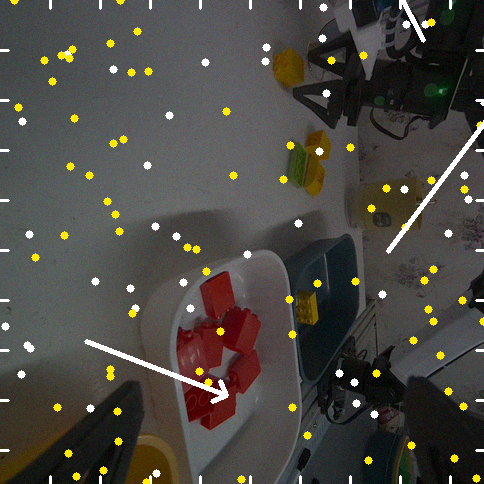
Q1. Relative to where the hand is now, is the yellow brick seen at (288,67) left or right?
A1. right

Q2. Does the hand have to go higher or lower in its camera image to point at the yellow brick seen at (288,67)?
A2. up

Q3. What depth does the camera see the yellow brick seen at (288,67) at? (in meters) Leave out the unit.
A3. 0.410

